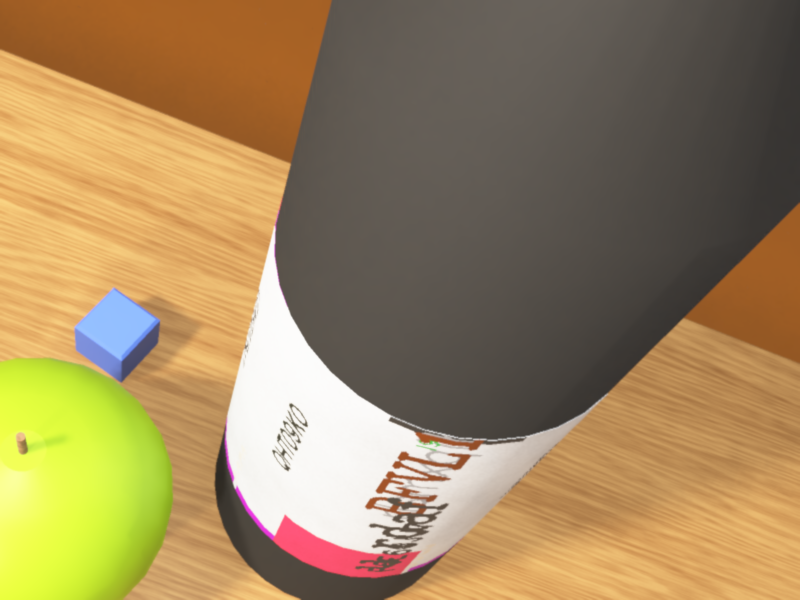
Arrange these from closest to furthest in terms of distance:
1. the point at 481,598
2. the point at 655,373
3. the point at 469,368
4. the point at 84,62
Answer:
the point at 469,368 → the point at 481,598 → the point at 655,373 → the point at 84,62

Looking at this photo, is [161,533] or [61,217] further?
[61,217]

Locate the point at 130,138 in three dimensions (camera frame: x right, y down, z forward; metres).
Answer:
(-0.108, -0.065, 0.422)

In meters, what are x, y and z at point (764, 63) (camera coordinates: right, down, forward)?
(0.049, -0.032, 0.143)

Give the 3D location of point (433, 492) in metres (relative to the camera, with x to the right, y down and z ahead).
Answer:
(0.008, 0.046, 0.250)

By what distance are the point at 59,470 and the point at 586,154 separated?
18.7cm

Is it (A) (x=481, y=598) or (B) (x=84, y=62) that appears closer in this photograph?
(A) (x=481, y=598)

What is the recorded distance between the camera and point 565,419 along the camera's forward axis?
0.732 ft

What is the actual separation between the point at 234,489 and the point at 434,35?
0.206 metres

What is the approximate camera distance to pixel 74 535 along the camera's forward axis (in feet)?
0.909

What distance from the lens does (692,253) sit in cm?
15.9

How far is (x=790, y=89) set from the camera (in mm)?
149

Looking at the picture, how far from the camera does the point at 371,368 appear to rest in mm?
208

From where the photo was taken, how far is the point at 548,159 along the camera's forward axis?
148 millimetres

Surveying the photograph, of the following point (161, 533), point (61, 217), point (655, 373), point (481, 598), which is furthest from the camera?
point (655, 373)

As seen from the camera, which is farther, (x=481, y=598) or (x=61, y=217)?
(x=61, y=217)

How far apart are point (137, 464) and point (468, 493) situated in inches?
3.86

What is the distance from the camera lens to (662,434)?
0.414 meters

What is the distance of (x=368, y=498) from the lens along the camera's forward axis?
0.259m

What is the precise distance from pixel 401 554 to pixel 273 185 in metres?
0.182

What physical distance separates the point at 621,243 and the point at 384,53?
0.147 ft

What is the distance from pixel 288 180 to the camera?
0.216m

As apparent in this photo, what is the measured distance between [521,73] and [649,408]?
29.6 cm
